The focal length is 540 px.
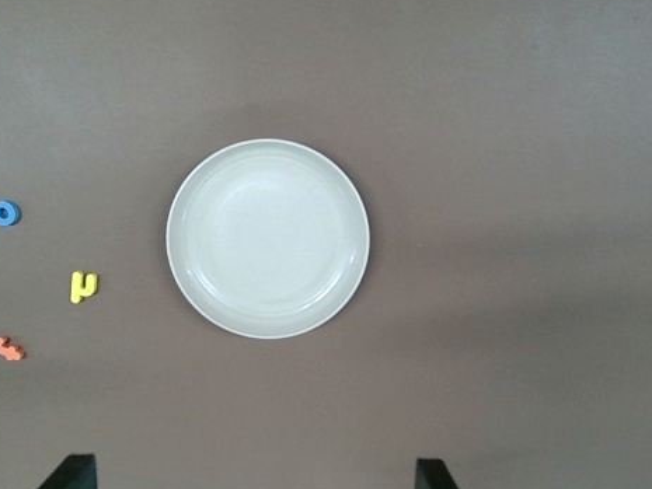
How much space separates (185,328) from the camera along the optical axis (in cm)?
56.8

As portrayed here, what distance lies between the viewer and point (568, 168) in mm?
558

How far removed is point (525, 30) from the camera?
0.53 meters

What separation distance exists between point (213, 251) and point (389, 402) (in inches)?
9.91

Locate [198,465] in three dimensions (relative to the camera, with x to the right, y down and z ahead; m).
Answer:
(-0.145, 0.252, 0.595)

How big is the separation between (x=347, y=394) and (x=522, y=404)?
0.19 m

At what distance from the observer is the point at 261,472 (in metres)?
0.60

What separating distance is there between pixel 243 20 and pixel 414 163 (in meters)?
0.21

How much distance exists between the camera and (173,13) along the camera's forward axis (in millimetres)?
514

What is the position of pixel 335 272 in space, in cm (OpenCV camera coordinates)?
(0.9, 2.9, 55.4)

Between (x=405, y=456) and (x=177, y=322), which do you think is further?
(x=405, y=456)

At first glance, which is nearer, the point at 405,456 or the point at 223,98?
the point at 223,98

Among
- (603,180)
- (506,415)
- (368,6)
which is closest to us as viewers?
(368,6)

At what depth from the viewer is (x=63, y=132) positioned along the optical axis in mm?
527

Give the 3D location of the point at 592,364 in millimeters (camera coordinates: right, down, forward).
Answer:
(288, 131, 595)

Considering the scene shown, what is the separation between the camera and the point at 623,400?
1.980ft

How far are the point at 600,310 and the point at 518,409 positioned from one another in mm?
138

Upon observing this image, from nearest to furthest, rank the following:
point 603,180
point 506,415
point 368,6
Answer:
point 368,6, point 603,180, point 506,415

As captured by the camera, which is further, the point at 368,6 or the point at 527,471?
the point at 527,471

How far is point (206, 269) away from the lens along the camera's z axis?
21.65 inches

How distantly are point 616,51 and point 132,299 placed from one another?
1.768 ft

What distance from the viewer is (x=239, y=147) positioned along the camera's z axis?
515 millimetres
